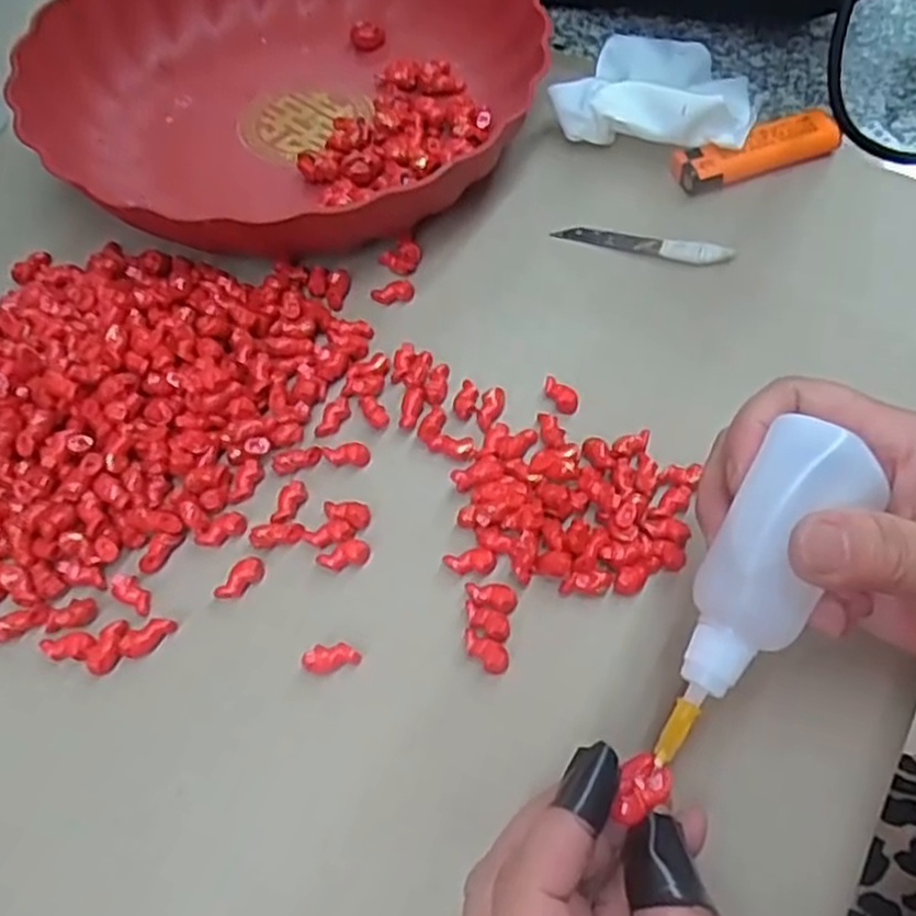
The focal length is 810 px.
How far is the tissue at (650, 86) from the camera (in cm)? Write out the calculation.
Opposite edges: (547, 91), (750, 100)
Actual span ≈ 10.3 cm
Span in the image = sqrt((750 - 547)^2 + (100 - 91)^2) = 203 px
Depth = focal length * actual span / span in the image = 810 * 10.3 / 203 = 41.1 cm
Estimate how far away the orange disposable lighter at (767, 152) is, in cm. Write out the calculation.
Opposite edges: (674, 175), (837, 126)
Actual span ≈ 8.4 cm
Span in the image = sqrt((837 - 674)^2 + (175 - 126)^2) = 170 px
Depth = focal length * actual span / span in the image = 810 * 8.4 / 170 = 40.0 cm
